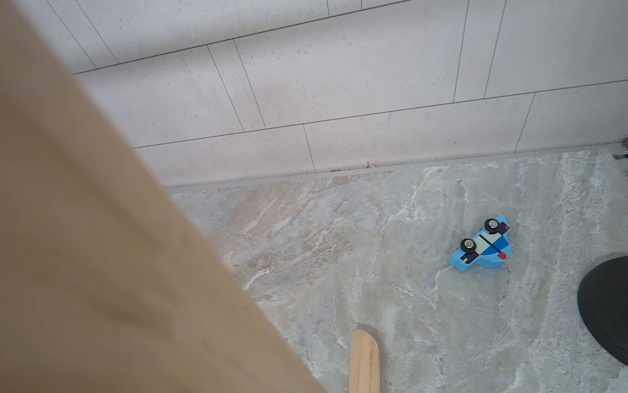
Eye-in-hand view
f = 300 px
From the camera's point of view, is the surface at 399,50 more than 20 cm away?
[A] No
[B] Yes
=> B
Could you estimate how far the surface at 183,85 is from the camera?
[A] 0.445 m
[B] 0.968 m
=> A
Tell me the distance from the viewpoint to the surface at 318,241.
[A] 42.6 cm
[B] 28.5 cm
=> A
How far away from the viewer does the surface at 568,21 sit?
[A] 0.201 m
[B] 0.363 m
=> B
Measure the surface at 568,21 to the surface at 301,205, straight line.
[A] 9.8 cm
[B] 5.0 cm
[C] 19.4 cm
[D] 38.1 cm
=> D
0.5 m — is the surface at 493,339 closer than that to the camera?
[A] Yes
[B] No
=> A
